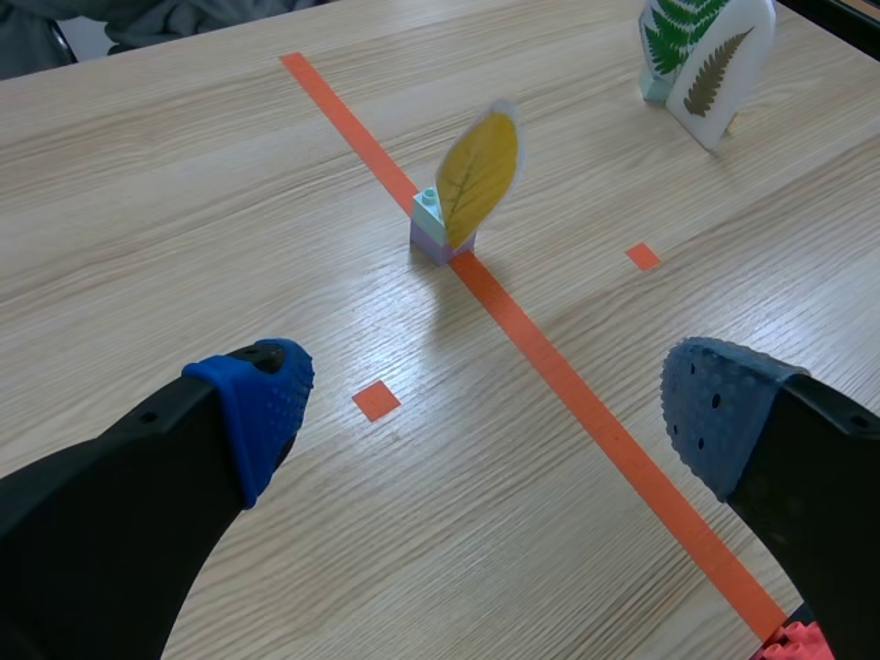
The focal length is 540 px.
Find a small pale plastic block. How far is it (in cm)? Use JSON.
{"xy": [426, 223], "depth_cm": 33.8}
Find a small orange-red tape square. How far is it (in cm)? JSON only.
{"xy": [377, 399], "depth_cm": 30.6}
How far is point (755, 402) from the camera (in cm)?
9.2
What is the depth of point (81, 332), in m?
0.313
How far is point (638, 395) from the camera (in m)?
0.320
